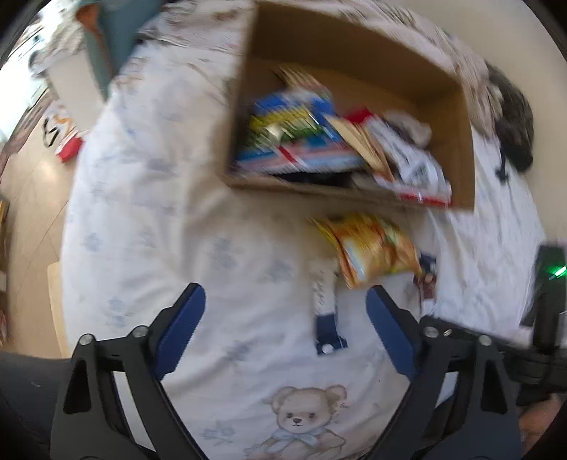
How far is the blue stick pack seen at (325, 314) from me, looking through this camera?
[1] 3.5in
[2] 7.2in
[2] 7.2in
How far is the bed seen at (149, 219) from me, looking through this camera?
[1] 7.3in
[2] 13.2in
[1] 7.3in
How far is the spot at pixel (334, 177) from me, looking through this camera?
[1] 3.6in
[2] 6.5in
[2] 6.5in
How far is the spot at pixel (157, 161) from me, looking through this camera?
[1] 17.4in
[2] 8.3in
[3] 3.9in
[2] 8.3in
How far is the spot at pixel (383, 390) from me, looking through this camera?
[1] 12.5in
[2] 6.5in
[2] 6.5in
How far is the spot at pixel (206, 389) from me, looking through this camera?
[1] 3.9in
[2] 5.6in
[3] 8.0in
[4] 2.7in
[2] 5.6in
